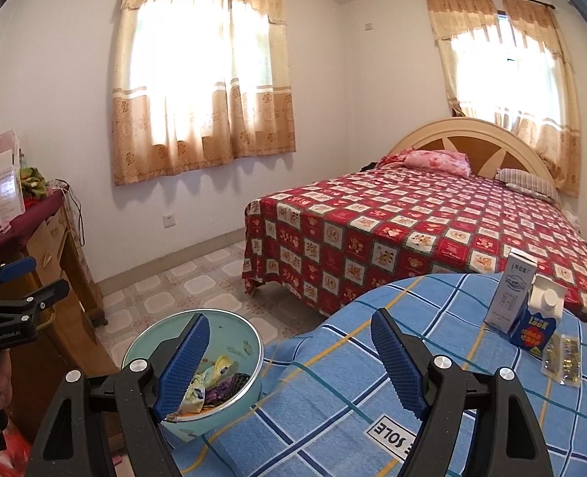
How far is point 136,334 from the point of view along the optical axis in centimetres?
107.4

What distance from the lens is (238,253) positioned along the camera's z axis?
1916 mm

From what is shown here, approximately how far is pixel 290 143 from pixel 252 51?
91.0 centimetres

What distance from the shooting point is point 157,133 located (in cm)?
134.8

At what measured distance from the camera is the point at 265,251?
3.901 feet

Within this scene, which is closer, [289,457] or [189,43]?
[289,457]

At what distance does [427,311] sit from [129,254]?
176.3cm

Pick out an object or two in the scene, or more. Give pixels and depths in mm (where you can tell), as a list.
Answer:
- clear glossy packet [560,357]
- worktop [325,415]: 211 mm

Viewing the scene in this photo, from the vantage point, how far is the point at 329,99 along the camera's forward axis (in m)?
2.44

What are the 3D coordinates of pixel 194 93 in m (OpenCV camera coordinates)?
(-0.670, -1.008, 1.424)

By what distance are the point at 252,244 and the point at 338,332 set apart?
933 millimetres

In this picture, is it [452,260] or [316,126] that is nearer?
[452,260]

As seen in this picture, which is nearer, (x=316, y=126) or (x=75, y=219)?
(x=75, y=219)

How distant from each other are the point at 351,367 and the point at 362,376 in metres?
0.02

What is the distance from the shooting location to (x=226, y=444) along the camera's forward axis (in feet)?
0.64

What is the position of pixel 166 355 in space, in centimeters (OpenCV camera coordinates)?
(-4.7, 4.3, 7.7)

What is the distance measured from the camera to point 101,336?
1.02 meters

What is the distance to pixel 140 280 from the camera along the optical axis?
1555 millimetres
